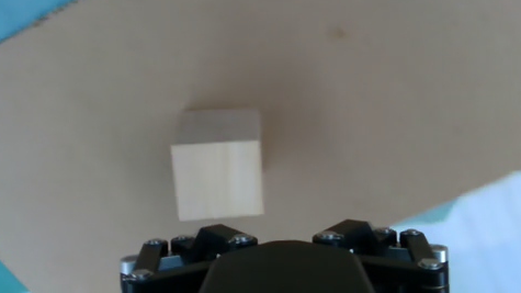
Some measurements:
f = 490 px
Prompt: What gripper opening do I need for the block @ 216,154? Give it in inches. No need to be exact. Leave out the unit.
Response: 2

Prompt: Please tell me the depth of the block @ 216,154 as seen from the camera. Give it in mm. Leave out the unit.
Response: 332

